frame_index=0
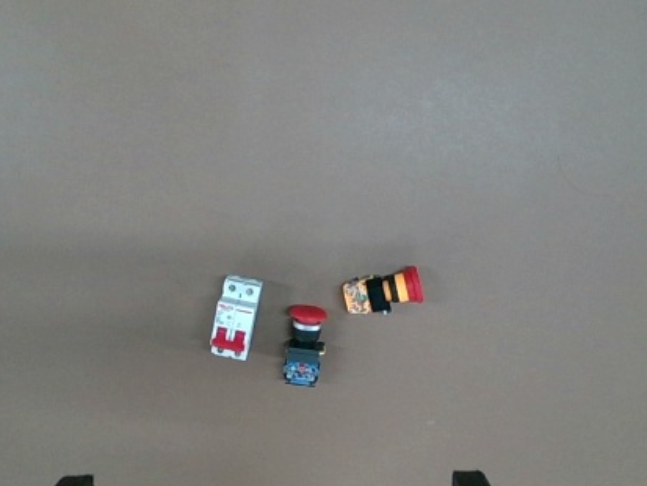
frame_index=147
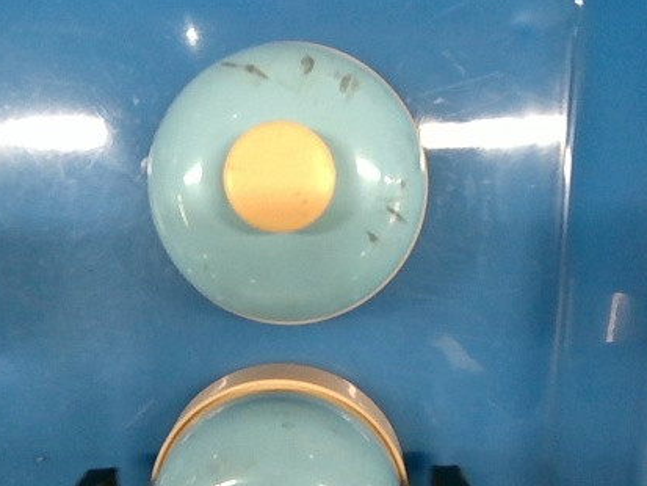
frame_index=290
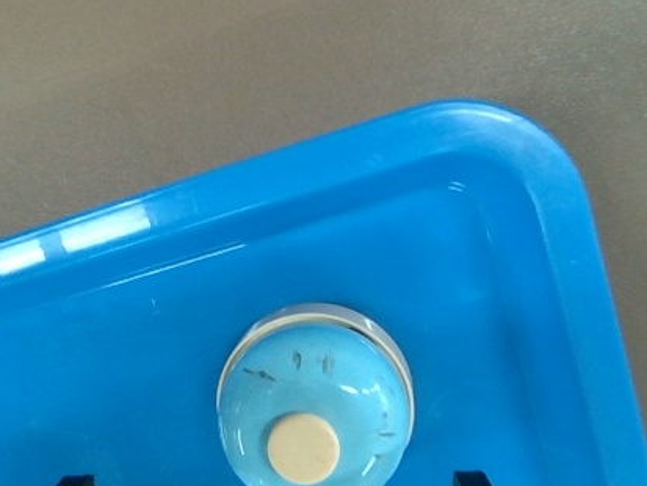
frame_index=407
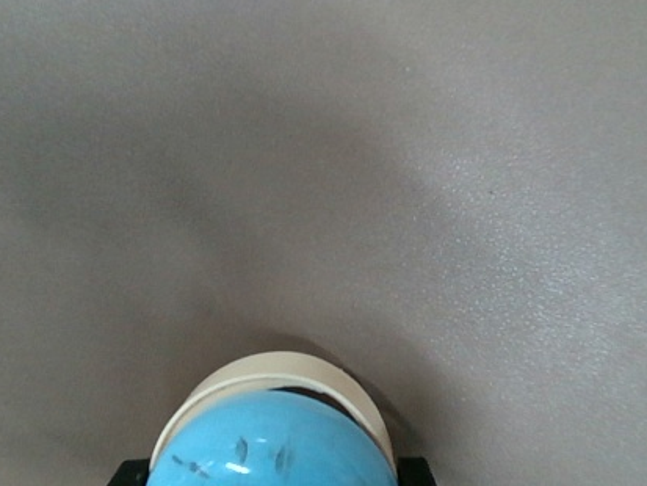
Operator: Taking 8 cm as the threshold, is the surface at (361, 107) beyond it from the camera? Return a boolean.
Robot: true
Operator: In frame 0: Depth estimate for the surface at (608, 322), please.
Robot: 63.0 cm
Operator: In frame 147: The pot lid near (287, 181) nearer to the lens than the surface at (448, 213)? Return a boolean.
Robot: true
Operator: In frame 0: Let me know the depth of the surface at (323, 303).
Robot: 63.3 cm
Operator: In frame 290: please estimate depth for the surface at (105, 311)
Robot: 20.9 cm
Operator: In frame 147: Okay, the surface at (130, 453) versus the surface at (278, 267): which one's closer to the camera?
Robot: the surface at (278, 267)
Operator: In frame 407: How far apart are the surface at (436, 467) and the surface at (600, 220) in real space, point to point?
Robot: 7.6 cm
